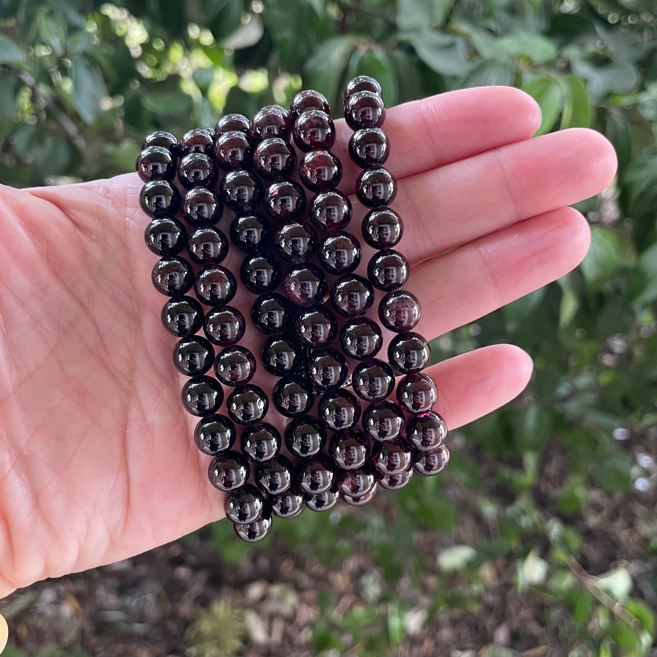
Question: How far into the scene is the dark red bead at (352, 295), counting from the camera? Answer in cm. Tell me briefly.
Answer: The dark red bead at (352, 295) sits about 17.1 cm away.

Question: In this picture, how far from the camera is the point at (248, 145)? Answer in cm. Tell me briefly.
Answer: About 17.6 cm.

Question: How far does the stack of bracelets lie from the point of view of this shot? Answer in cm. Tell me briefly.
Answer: Looks like 17.6 cm.

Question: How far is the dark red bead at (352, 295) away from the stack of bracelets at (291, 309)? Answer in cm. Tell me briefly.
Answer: Somewhere around 1.3 cm.

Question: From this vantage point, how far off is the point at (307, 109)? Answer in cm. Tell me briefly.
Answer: Somewhere near 17.5 cm.

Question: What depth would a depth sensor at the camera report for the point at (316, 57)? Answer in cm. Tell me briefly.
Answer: That's 18.9 cm.

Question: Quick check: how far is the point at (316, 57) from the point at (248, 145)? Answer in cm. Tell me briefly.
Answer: The distance is about 2.8 cm.

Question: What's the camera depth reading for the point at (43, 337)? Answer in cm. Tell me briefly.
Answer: 17.6 cm, roughly.

